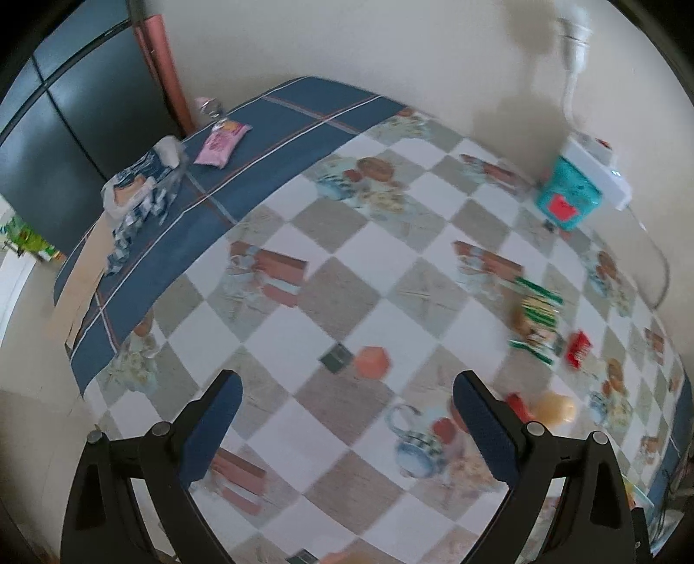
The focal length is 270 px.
**Along the viewing direction, how far away is the point at (434, 226) (millimeters)? A rough figure will do.**
The depth is 285 mm.

**Tell me the distance between the point at (246, 169) and the point at (290, 110). Answer in millimeters. A rough figure will do.**
173 mm

**How much more remote from the camera is the point at (232, 132) than the point at (316, 242) (millimeters)? A rough figure will do.**
Looks like 59 mm.

